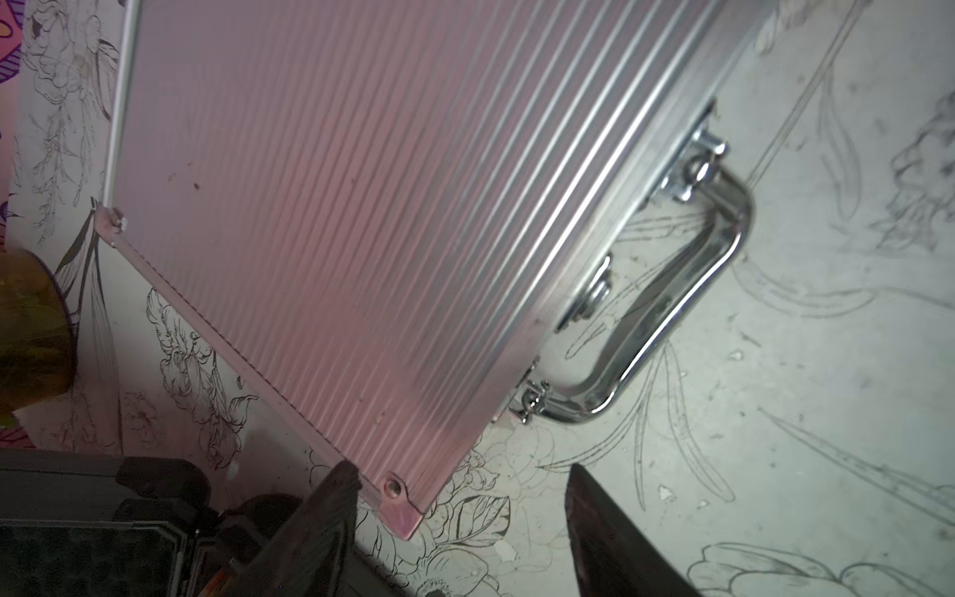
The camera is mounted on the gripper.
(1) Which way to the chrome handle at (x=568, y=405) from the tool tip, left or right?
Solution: From the hand's current position, the chrome handle at (x=568, y=405) is to the right.
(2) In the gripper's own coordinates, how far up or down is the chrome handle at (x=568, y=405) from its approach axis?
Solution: The up/down move of the end effector in its own frame that lines it up with the chrome handle at (x=568, y=405) is 0.028 m down.
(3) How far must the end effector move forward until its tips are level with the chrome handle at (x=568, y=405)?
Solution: Moving straight along its axis, the tool tip reaches the level of the chrome handle at (x=568, y=405) after 0.056 m.
